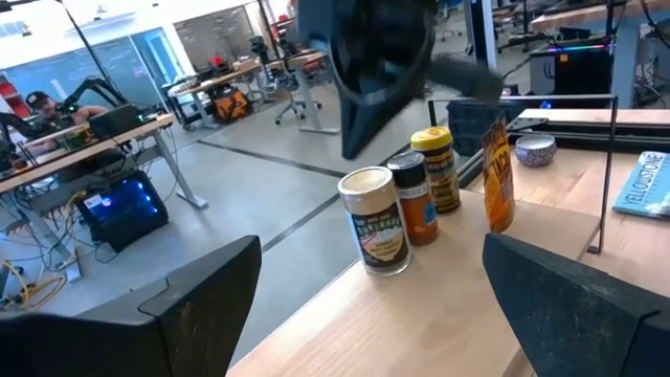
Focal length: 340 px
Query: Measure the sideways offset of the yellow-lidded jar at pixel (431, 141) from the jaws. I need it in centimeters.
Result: Right 10.2 cm.
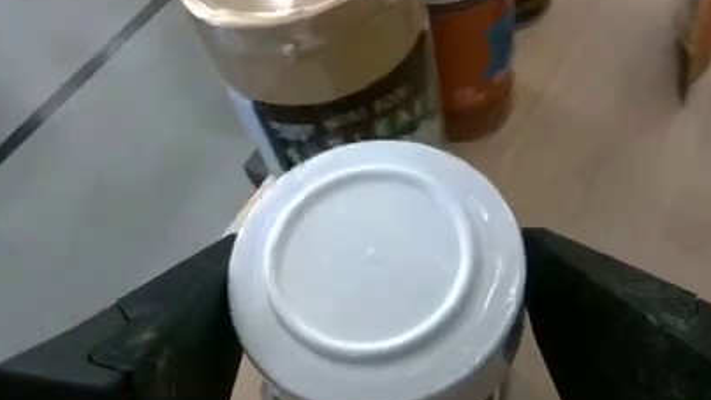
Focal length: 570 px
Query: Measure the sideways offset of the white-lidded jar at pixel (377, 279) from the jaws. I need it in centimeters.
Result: Left 0.4 cm.
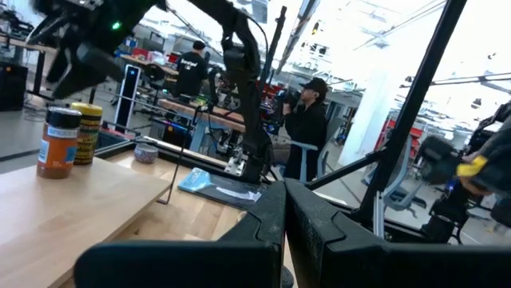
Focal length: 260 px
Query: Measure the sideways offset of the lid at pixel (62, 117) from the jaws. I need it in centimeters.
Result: Left 30.0 cm.
